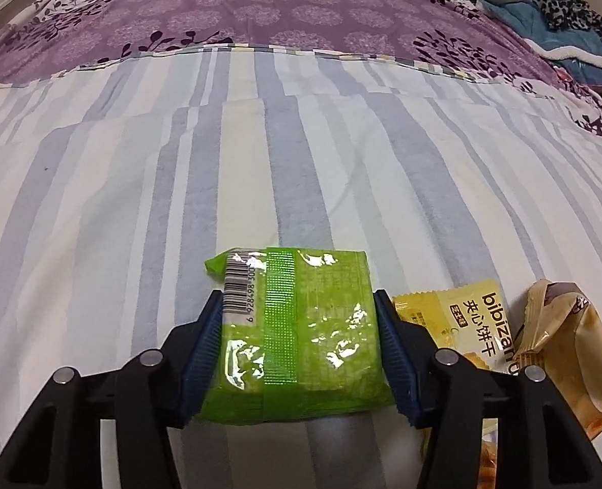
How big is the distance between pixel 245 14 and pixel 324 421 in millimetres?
580

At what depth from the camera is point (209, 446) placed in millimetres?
101

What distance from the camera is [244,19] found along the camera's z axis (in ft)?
1.383

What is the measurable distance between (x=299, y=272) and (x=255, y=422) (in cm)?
6.1

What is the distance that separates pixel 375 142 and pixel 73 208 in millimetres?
200

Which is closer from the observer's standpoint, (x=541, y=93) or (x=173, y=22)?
(x=173, y=22)

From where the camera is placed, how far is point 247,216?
6.34 inches

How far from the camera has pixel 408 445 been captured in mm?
106

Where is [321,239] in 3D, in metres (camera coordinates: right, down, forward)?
(0.010, -0.003, 0.156)

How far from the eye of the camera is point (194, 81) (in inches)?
12.22

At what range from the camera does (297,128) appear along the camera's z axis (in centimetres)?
20.5

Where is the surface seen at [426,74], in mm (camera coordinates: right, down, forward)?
(191, -253, 395)

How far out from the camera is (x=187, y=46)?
366mm

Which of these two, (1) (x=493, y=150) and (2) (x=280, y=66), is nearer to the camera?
(1) (x=493, y=150)

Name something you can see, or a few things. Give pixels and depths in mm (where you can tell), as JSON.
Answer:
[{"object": "glossy lime-green rectangular snack packet", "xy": [294, 334], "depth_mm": 104}, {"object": "tan crinkled waffle packet", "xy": [569, 343]}, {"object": "orange-printed waffle packet", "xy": [488, 476]}, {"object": "purple floral sheet", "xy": [299, 7], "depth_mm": 474}]

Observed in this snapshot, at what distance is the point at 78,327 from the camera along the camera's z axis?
4.58 inches

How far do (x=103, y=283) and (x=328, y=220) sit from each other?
12.0 cm

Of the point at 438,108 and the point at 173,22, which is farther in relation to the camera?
the point at 173,22
